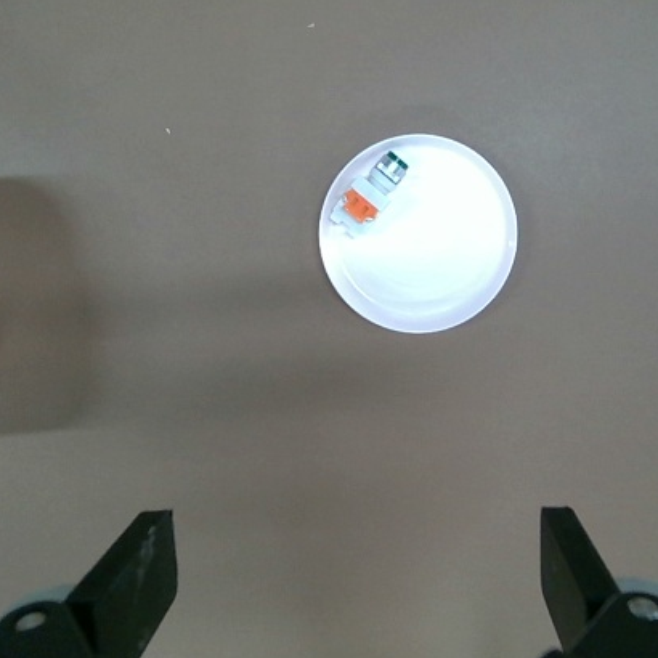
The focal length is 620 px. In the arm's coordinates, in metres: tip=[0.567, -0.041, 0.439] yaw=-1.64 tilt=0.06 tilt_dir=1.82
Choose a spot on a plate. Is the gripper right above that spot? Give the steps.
Plate: pixel (432, 259)
Where the gripper would land: (408, 294)
Offset right in the image ≈ 0.023 m
Offset up in the image ≈ 0.035 m
Image right, in the arm's axes = (cos(yaw), sin(yaw)) = (cos(-1.64), sin(-1.64)) = (-0.069, -0.998)
Image up, in the arm's axes = (-sin(yaw), cos(yaw)) = (0.998, -0.069)
Move = offset right · image right + offset up · image up = 0.023 · (-0.069, -0.998) + 0.035 · (0.998, -0.069) = (0.033, -0.025) m
New position = tip + move = (0.567, -0.041) + (0.033, -0.025) = (0.600, -0.066) m
Length of the move = √(0.033² + (-0.025)²) = 0.041 m
Lined up (within 0.02 m)? 0.041 ≥ 0.02, so no
